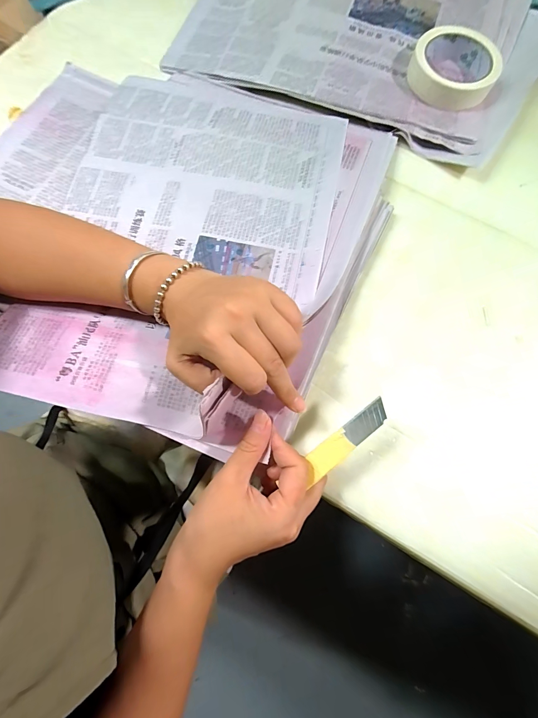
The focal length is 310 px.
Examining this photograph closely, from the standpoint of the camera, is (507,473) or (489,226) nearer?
(507,473)

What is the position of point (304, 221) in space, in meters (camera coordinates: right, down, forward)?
(0.035, -0.135, 0.308)

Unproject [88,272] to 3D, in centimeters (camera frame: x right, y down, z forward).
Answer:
(-14.4, -6.9, 25.1)

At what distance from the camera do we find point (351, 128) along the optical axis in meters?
0.357

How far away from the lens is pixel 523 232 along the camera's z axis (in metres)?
0.334

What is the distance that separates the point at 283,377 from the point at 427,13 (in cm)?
53.3

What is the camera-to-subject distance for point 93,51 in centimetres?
40.4

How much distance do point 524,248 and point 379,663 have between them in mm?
1078

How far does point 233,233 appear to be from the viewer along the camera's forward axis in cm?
30.6

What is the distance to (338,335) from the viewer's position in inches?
11.86

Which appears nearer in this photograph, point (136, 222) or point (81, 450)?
point (136, 222)

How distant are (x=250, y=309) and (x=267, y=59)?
14.61 inches

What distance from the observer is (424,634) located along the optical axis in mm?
851

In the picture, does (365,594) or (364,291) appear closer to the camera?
(364,291)

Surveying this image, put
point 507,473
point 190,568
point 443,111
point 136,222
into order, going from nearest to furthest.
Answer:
point 190,568 < point 507,473 < point 136,222 < point 443,111

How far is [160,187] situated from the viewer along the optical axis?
322 mm

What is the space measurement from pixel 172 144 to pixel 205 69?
13.2 cm

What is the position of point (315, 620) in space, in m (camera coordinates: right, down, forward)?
(0.133, 0.747, 0.897)

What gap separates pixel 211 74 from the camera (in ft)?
1.241

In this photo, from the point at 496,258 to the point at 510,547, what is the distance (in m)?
0.273

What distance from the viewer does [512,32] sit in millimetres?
391

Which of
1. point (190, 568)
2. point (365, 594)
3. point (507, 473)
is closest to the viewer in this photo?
point (190, 568)

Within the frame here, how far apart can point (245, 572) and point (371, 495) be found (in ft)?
2.809
